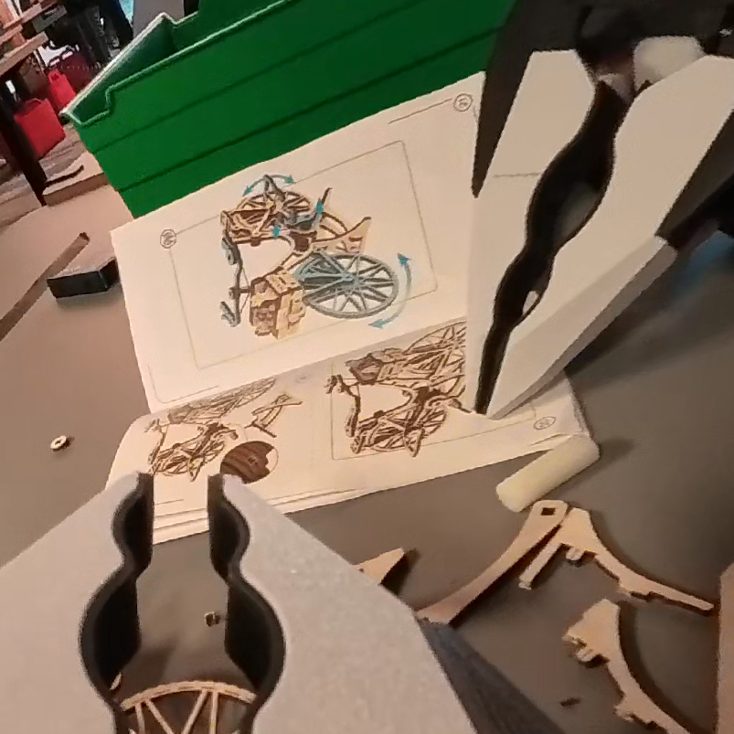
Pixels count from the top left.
the depth at point (345, 571) in centimeters?
=> 10 cm
What's the camera's distance to point (344, 602) in centimeters?
=> 10 cm
how much further is point (15, 423) than point (341, 342) from the cam
[centimeters]
=> 6 cm
How far away does point (77, 398) sit from the point where this was shot in centimeters?
=> 38 cm
Which object, point (154, 174) or point (535, 462), has more distance to the camera?
=> point (154, 174)
